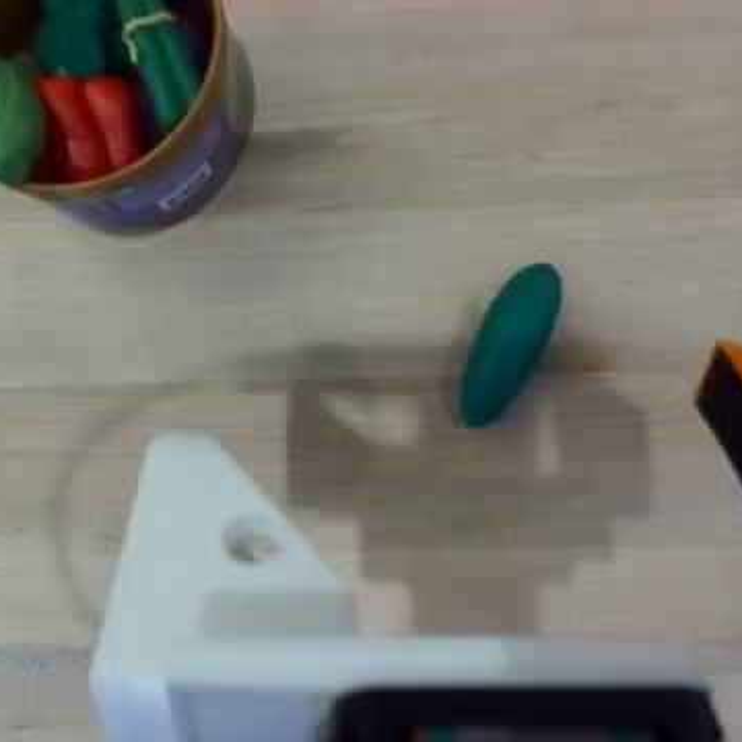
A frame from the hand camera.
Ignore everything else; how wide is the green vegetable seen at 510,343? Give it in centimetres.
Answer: 3.5 cm
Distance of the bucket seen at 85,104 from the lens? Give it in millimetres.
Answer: 352 mm
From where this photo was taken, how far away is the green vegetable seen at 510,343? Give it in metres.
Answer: 0.375 m
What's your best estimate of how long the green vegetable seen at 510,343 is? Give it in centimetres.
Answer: 9.1 cm
